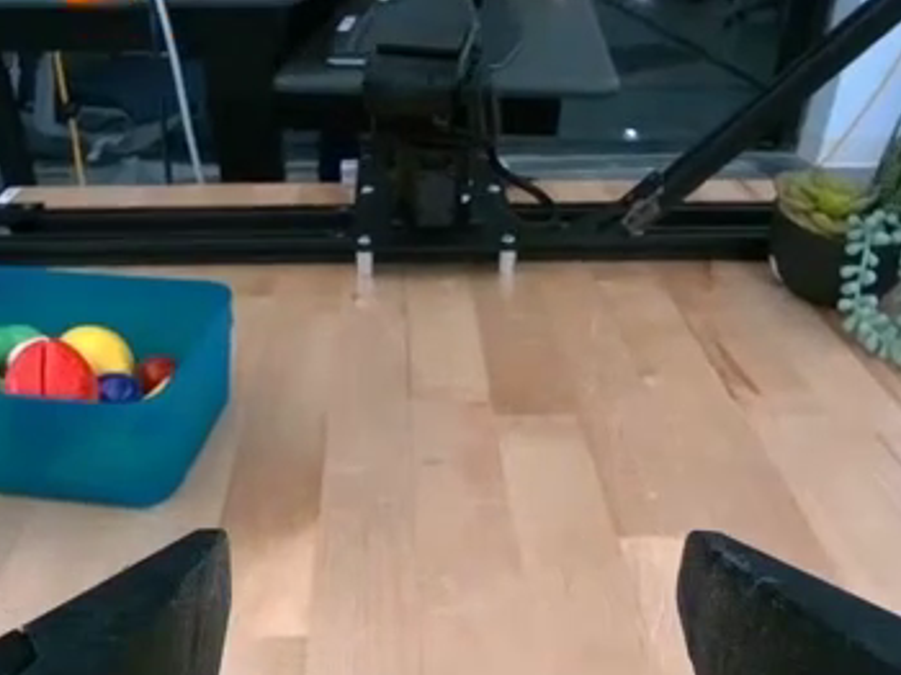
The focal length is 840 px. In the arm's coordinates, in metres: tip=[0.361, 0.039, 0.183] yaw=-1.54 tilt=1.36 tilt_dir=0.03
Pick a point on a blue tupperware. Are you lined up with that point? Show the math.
Blue tupperware: pixel (86, 452)
Going straight down, the gripper lands: below the image
Gap right in the image ~ -0.151 m
Gap up in the image ~ 0.236 m
Image right, in the arm's axes = (cos(yaw), sin(yaw)) = (cos(-1.54), sin(-1.54)) = (0.031, -1.000)
Image up, in the arm's axes = (-sin(yaw), cos(yaw)) = (1.000, 0.031)
Move = gap right * image right + gap up * image up = -0.151 * (0.031, -1.000) + 0.236 * (1.000, 0.031) = (0.231, 0.158) m
New position = tip + move = (0.361, 0.039) + (0.231, 0.158) = (0.592, 0.197) m
Length of the move = sqrt(0.231**2 + 0.158**2) = 0.280 m
Lined up (within 0.02 m)? 0.280 >= 0.02, so no
